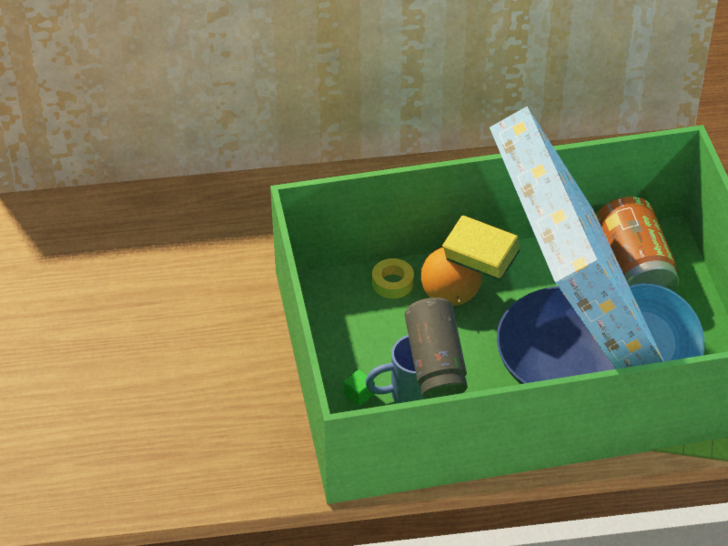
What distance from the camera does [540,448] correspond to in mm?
2258

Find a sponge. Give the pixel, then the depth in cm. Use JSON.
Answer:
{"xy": [481, 247], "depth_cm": 237.9}

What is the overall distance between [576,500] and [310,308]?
3.313 feet

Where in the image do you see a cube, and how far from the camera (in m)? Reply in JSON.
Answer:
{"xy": [357, 388], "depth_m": 2.340}

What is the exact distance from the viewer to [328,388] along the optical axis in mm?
2378

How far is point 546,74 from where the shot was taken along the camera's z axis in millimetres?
2687

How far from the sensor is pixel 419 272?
251.5 centimetres

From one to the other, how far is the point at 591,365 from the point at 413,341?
10.86 inches

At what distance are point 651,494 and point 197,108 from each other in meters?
1.200

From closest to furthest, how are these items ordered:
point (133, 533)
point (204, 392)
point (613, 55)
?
point (133, 533) → point (204, 392) → point (613, 55)

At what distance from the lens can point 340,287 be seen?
98.33 inches

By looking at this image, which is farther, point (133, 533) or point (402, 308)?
point (402, 308)

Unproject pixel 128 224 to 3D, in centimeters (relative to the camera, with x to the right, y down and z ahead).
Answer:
(-33.7, -7.0, 258.4)

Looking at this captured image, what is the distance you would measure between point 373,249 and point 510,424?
0.410 metres

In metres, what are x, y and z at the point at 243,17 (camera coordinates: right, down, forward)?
(-0.169, -0.358, 2.531)

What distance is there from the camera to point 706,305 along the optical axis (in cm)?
247.3

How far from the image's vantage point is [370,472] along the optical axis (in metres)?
2.226

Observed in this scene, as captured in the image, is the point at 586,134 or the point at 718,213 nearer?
the point at 718,213

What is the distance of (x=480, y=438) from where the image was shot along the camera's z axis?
221.8 cm
